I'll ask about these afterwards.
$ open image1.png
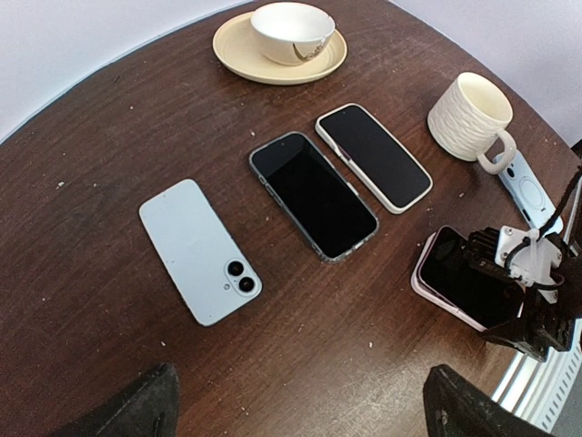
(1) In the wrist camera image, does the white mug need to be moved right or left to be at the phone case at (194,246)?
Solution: left
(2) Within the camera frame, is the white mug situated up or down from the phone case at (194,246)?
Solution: up
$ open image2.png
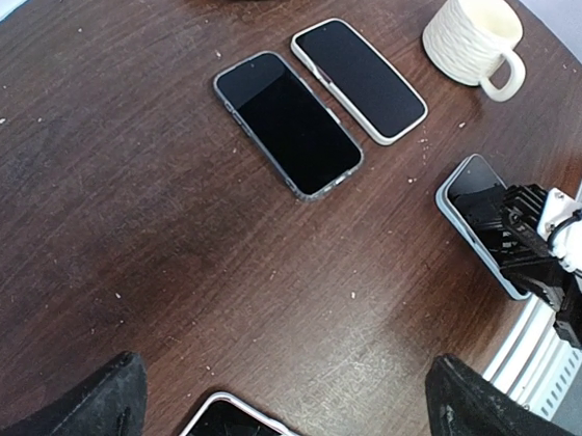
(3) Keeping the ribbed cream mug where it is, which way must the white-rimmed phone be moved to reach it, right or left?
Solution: right
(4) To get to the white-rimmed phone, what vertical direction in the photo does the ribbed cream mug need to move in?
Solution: down
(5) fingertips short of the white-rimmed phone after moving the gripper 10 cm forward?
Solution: no
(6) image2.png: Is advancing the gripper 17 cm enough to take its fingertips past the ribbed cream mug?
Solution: no
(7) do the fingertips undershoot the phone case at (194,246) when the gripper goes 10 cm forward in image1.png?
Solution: yes
